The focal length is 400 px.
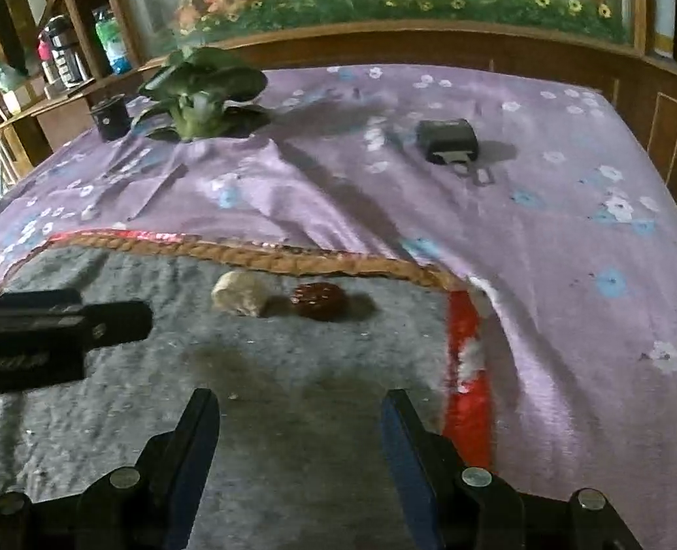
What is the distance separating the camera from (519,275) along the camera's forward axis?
0.225 meters

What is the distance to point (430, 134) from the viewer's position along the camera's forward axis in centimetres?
32.4

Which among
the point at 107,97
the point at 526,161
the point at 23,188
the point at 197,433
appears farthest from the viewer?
the point at 107,97

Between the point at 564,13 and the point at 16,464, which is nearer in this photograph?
the point at 16,464

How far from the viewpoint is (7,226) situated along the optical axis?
1.306ft

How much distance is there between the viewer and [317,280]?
22.8cm

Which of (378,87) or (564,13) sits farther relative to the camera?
(564,13)

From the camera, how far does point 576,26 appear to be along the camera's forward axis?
0.900m

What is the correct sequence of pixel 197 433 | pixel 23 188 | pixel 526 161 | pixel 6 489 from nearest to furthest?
pixel 197 433
pixel 6 489
pixel 526 161
pixel 23 188

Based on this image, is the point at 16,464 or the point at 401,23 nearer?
the point at 16,464

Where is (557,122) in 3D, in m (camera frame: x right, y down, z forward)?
(0.243, -0.168, 0.373)

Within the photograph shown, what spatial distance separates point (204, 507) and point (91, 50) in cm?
181.2

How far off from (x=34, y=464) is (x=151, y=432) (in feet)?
0.259

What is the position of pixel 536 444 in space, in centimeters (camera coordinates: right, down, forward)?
(8.7, 7.0, 14.8)

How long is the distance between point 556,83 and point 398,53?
0.773 meters

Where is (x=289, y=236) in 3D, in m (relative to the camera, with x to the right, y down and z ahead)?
(-0.033, -0.026, 0.267)

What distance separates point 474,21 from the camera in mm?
1000

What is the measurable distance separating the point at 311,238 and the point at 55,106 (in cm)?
170.1

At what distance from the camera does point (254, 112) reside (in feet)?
1.486

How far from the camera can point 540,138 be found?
1.146 feet

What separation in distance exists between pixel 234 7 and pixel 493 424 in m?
1.456

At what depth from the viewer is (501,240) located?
250 mm

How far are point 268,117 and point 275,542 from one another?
43.9cm
